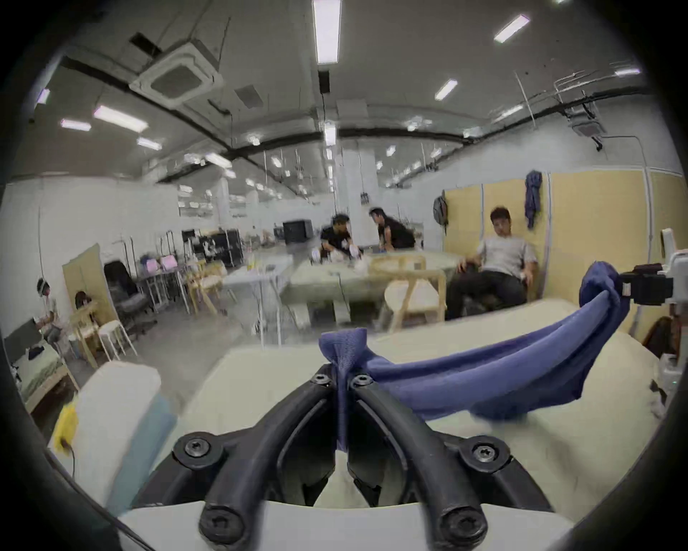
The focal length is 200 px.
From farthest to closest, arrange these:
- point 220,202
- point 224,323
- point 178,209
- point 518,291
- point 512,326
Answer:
point 220,202 > point 178,209 > point 224,323 > point 518,291 > point 512,326

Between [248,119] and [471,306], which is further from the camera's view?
[248,119]

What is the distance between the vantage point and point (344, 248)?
113.62 inches

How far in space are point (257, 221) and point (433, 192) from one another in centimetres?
619.5

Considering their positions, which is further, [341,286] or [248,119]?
[248,119]

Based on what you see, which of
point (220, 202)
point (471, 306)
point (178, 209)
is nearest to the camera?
point (471, 306)

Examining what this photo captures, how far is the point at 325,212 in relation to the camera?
719.1 cm

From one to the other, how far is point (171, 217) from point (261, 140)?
3.55 metres

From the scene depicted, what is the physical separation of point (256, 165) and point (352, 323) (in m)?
7.22

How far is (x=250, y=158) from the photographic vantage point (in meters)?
5.84

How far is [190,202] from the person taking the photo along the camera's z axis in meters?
5.29

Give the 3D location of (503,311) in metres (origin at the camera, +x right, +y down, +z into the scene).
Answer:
(0.862, 0.190, 0.873)

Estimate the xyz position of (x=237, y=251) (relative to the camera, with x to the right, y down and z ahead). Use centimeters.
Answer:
(-355.2, -83.6, 617.3)

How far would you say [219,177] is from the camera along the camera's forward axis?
5.72m

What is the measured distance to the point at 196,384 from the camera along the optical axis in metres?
1.25

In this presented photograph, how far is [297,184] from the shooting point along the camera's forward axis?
6964mm

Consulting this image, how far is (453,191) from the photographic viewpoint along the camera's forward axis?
2.56m

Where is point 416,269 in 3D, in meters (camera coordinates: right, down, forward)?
(0.415, -0.037, 1.132)

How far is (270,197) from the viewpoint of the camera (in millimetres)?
6970

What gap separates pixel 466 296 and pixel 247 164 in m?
7.96

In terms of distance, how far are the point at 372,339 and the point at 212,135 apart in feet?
18.23

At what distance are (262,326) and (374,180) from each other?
576.4cm

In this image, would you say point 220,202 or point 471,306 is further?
point 220,202
